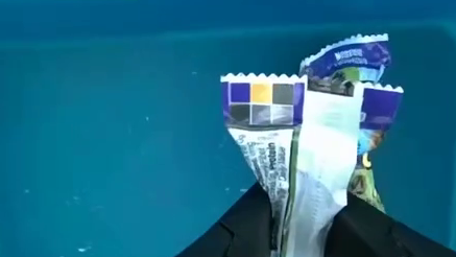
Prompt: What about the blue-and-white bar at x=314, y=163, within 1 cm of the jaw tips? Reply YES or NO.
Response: NO.

